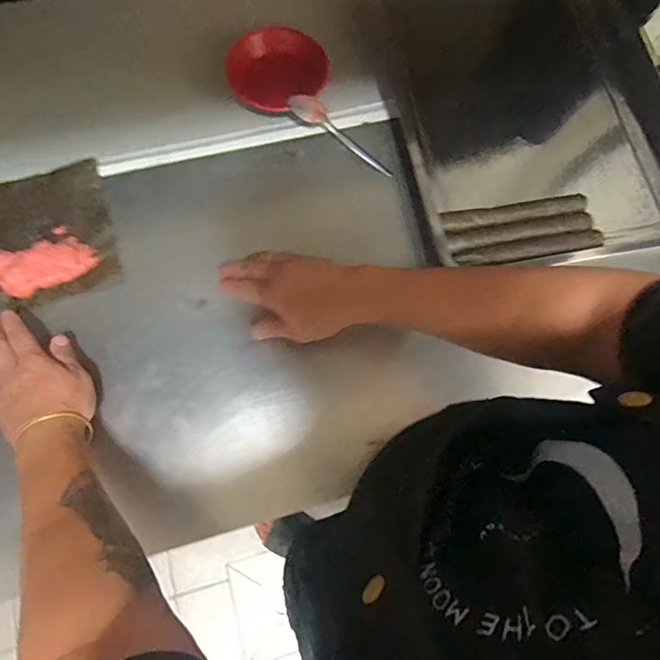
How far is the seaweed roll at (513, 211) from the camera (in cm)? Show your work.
Edges: (441, 223), (587, 203)
Physical span across the line of sight ≈ 19.8 cm
Span in the image = √((587 - 441)² + (223 - 203)²) = 147 px
Focal length ≈ 460 px
Distance = focal length × physical span / span in the image = 460 × 19.8 / 147 = 62.0 cm
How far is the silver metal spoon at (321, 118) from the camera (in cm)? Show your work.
Edges: (288, 103), (392, 173)
Physical span across the line of sight ≈ 17.1 cm
Span in the image = √((392 - 288)² + (173 - 103)²) = 125 px
Distance = focal length × physical span / span in the image = 460 × 17.1 / 125 = 62.9 cm
